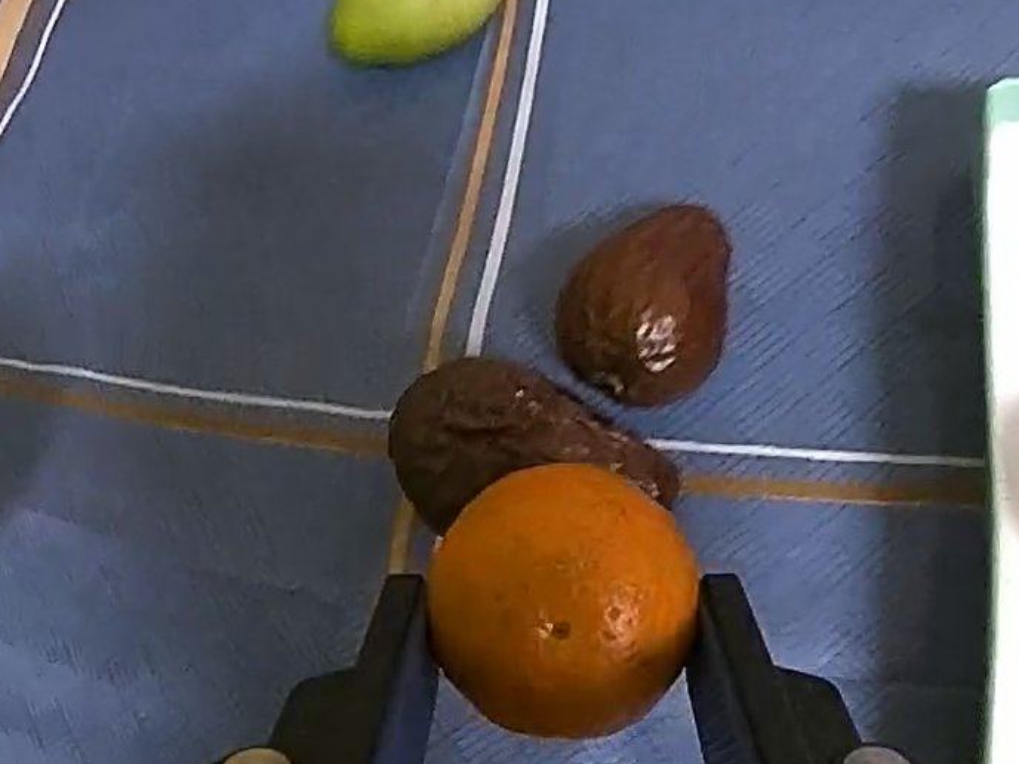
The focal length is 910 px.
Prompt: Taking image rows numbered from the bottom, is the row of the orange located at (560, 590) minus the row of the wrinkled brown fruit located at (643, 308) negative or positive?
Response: negative

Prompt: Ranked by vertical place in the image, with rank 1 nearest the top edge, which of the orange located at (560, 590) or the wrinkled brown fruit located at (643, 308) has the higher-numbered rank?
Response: the orange

